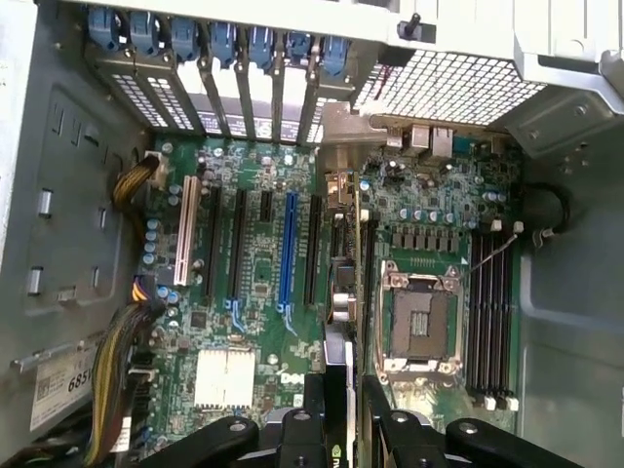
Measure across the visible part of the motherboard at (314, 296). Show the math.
Real size ≈ 30.2 cm
Edges: (158, 296), (517, 296)
Size in pixels = 517 - 158 = 359 px
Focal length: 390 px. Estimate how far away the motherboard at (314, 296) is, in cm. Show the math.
Depth = focal length × real size / size in pixels = 390 × 30.2 / 359 = 32.8 cm
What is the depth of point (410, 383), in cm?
31.7
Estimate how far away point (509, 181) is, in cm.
34.5
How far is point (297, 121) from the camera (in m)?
0.277
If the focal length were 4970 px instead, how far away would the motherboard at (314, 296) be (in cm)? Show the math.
Depth = focal length × real size / size in pixels = 4970 × 30.2 / 359 = 418.1 cm
